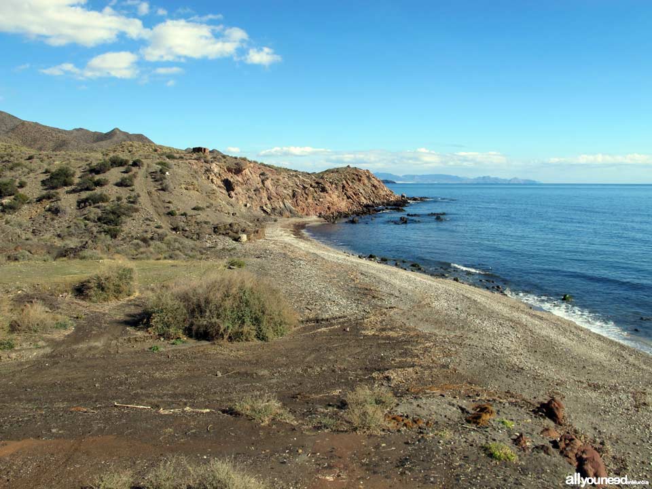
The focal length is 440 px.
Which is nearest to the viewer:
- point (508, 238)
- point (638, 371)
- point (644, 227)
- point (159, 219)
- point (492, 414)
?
point (492, 414)

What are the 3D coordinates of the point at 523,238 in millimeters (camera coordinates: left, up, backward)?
(-22060, 643, -49188)

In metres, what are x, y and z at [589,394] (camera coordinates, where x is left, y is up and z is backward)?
(-7.46, -4.27, -12.52)

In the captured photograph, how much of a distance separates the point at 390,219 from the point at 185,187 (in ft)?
115

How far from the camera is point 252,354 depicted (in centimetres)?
1324

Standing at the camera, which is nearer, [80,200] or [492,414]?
[492,414]

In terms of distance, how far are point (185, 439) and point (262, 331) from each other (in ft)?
20.0

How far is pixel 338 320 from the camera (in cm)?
1688

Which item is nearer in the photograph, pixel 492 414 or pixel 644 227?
pixel 492 414

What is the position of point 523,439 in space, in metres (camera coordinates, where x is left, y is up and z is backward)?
(-4.04, -3.97, -9.00)

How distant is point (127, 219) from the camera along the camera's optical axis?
33156mm

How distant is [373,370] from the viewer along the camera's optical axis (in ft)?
40.9

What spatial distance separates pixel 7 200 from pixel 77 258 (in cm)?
1511

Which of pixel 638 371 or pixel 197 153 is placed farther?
pixel 197 153

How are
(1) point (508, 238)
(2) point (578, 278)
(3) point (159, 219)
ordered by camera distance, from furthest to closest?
(1) point (508, 238)
(3) point (159, 219)
(2) point (578, 278)

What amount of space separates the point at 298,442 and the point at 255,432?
936mm

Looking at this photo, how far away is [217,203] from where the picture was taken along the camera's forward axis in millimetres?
46031

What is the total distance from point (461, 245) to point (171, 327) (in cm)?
3675

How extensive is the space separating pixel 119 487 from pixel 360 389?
551cm

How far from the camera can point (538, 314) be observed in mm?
21656

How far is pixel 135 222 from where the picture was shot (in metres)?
33.2

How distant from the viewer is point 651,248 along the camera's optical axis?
4150 centimetres

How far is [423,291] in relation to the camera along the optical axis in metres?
22.9
